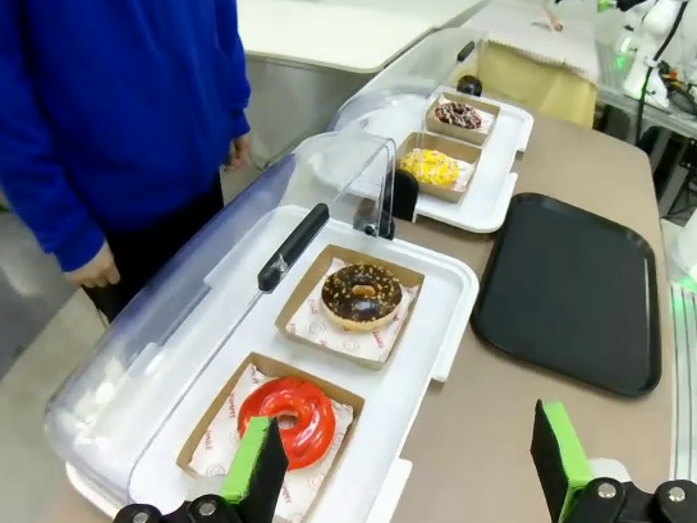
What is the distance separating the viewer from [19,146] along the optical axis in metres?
0.483

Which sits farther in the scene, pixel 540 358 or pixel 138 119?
pixel 138 119

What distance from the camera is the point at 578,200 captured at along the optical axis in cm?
75.4

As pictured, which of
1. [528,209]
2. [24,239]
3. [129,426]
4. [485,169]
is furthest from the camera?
[24,239]

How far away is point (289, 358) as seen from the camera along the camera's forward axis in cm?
49.9

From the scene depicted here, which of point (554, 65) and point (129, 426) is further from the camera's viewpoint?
point (554, 65)

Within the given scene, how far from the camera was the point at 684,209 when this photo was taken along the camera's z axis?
77.94 inches

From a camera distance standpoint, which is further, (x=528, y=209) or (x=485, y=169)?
(x=485, y=169)

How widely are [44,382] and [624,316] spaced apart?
1.727 metres

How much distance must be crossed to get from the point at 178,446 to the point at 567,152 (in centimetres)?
87.3

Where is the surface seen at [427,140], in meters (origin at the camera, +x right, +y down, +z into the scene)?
(0.143, -0.223, 0.822)

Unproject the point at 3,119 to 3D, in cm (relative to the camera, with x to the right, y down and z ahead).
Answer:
(-43.4, -18.1, 44.8)

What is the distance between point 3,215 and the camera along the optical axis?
202.6cm

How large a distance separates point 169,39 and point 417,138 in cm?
45.9

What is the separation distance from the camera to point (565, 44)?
164.7 centimetres

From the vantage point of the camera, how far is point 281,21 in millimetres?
1404

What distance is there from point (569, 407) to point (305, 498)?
0.999 ft

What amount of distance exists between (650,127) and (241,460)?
7.312ft

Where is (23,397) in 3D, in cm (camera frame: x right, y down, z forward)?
(-117.5, 46.8, 132.8)

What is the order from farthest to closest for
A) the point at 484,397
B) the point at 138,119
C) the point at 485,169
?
the point at 485,169
the point at 138,119
the point at 484,397

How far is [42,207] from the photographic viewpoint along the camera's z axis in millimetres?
546

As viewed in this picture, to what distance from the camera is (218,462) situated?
1.327 ft

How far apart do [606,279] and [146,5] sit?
0.741 meters
